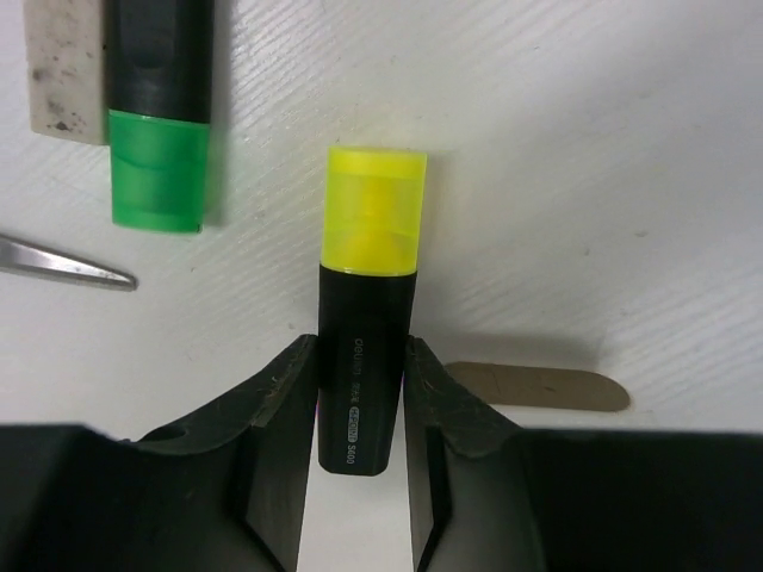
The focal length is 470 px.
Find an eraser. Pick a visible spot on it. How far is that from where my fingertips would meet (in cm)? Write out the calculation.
Where the fingertips would meet: at (359, 346), depth ≈ 14.9 cm
Eraser: at (64, 29), depth ≈ 12.1 cm
Forward = object depth − fingertip depth = 12.1 − 14.9 = -2.8 cm
Right of the fingertips ≈ -7.6 cm
Down from the fingertips ≈ -8.6 cm
Straight-line distance = √(forward² + right² + down²) = √((-2.8)² + (-7.6)² + (-8.6)²) = 11.8 cm
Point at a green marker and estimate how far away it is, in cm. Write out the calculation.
Location: (160, 41)
Edge pixels: (109, 116), (210, 116)
Apparent size = 210 − 109 = 101 px
Real size ≈ 2.7 cm
Depth = focal length × real size / apparent size = 470 × 2.7 / 101 = 12.6 cm
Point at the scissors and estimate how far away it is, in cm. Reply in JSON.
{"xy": [22, 256], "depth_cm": 15.2}
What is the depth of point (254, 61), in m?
0.130
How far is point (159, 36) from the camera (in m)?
0.116
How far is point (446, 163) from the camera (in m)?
0.138
